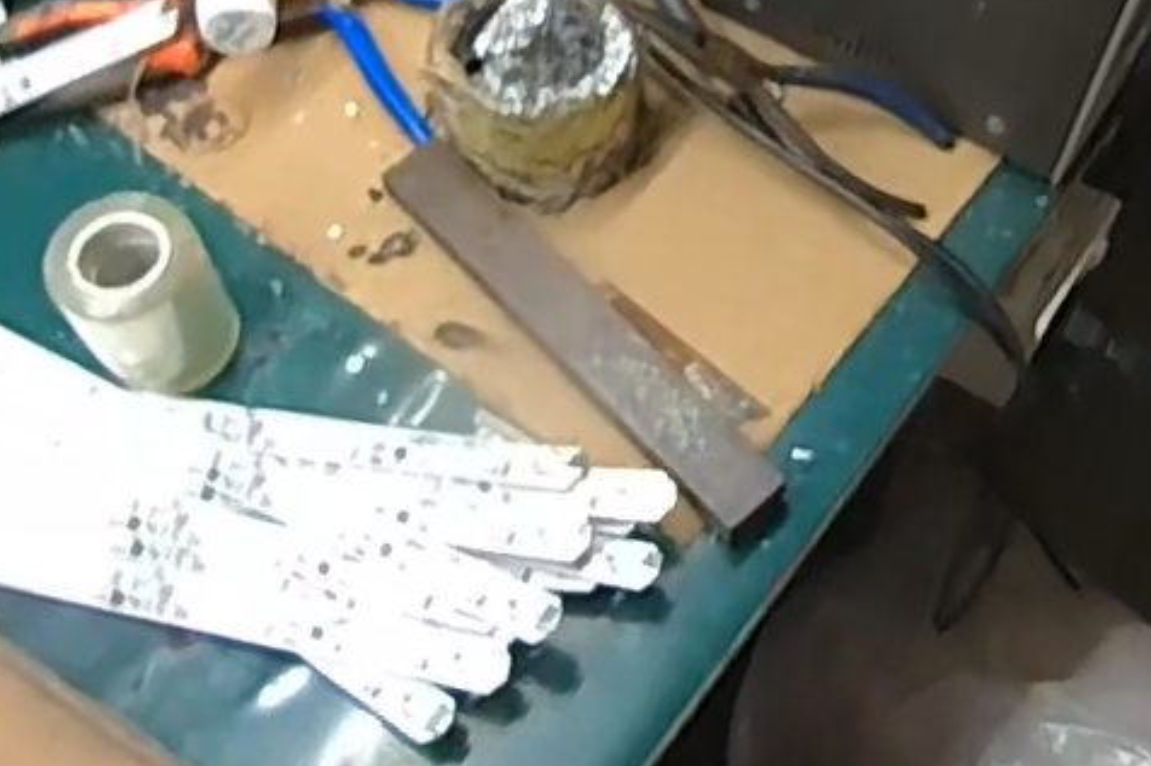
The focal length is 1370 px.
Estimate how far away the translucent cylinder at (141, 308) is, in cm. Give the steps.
Edges: (83, 207), (210, 388)
Real size ≈ 8.4 cm
Size in pixels = √((210 - 83)² + (388 - 207)²) = 221 px
Distance from the camera = focal length × real size / size in pixels = 1370 × 8.4 / 221 = 52.1 cm
